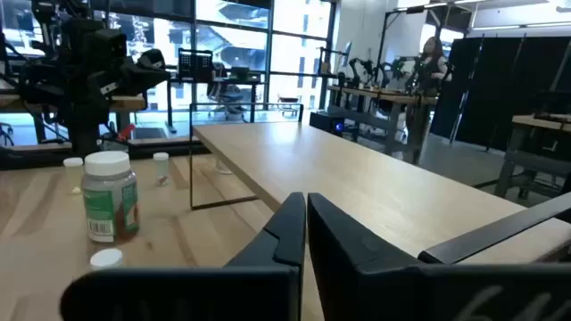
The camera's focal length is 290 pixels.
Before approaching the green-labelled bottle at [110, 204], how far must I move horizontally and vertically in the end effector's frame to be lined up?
Left 22.9 cm, then down 12.5 cm

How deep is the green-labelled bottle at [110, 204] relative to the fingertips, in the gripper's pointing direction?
Around 22.3 cm

